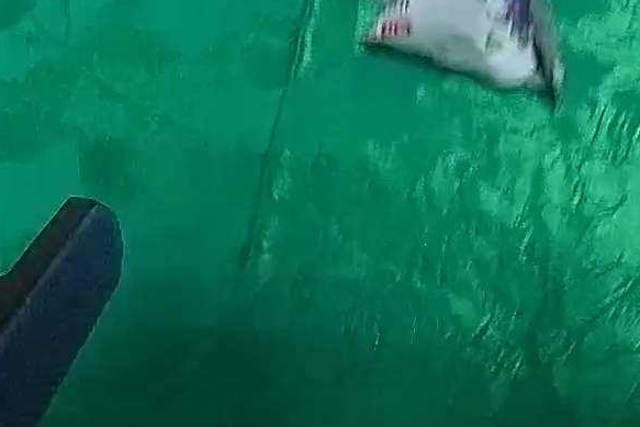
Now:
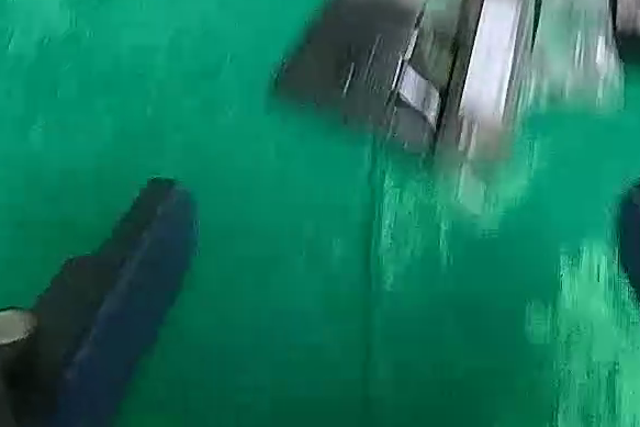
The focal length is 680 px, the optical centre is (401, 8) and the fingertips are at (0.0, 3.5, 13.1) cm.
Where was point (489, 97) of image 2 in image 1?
out of view
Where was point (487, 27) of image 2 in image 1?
out of view
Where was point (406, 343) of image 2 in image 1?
[307, 117]
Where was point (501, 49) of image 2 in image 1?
out of view
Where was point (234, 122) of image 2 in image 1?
out of view
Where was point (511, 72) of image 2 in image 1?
out of view
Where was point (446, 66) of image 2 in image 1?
out of view
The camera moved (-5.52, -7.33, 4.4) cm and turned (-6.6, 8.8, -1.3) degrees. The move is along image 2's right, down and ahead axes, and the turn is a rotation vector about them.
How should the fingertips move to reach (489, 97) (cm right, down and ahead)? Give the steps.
Match in image 1: out of view, so can't triangulate
Estimated depth ≈ 16.5 cm
Right of the camera = (x − centre x) × depth / focal length = (489 − 401) × 16.5 / 680 = 2.1 cm
Down from the camera = (y − centre y) × depth / focal length = (97 − 8) × 16.5 / 680 = 2.2 cm
From the fingertips = (right, down, depth) − fingertips = (2.1, 2.2, 16.5) − (0.0, 3.5, 13.1) = (2.1, -1.3, 3.4) cm
Between the fingers? no
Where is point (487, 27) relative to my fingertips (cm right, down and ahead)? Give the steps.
Match in image 1: out of view, so can't triangulate
Estimated depth ≈ 17.4 cm
Right of the camera = (x − centre x) × depth / focal length = (487 − 401) × 17.4 / 680 = 2.2 cm
Down from the camera = (y − centre y) × depth / focal length = (27 − 8) × 17.4 / 680 = 0.5 cm
From the fingertips = (right, down, depth) − fingertips = (2.2, 0.5, 17.4) − (0.0, 3.5, 13.1) = (2.2, -3.0, 4.3) cm
Between the fingers? no
